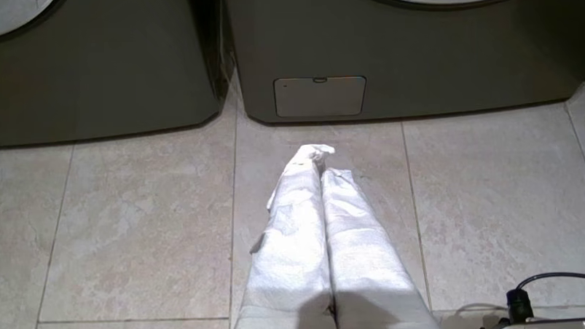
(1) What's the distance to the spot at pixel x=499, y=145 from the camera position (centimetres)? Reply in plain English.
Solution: From the viewpoint of this photo, the spot at pixel x=499, y=145 is 95.5 cm away.
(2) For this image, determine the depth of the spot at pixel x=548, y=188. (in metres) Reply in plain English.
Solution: From where the picture was taken, the spot at pixel x=548, y=188 is about 0.904 m away.
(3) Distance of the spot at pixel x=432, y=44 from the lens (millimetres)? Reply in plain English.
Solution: From the lens, the spot at pixel x=432, y=44 is about 807 mm away.
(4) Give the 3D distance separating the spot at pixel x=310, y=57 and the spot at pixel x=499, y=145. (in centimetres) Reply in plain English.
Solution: The spot at pixel x=310, y=57 and the spot at pixel x=499, y=145 are 42.6 cm apart.
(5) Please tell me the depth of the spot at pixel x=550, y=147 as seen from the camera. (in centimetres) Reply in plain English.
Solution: The camera is separated from the spot at pixel x=550, y=147 by 94.9 cm.
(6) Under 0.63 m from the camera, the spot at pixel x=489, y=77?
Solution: No
